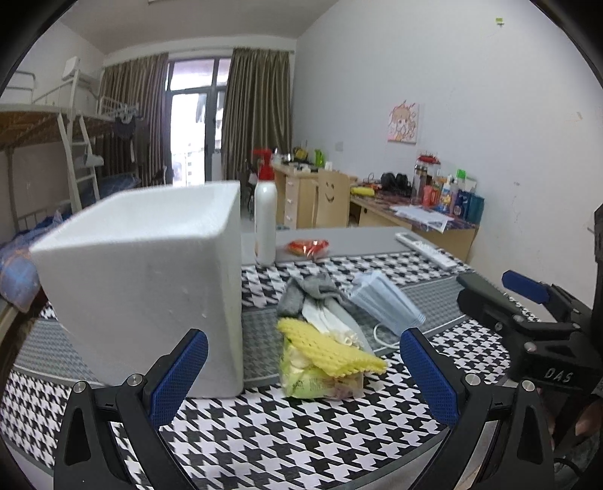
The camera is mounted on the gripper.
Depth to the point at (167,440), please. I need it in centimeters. 13.0 cm from the camera.
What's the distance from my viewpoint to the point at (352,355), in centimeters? The camera is 18.3 cm from the point at (352,355).
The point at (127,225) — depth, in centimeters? It's about 22.8 cm away.
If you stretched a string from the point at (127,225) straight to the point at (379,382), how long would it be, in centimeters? That's roughly 34.8 cm.
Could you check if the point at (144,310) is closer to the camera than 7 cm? No.
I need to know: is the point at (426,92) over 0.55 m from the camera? Yes.
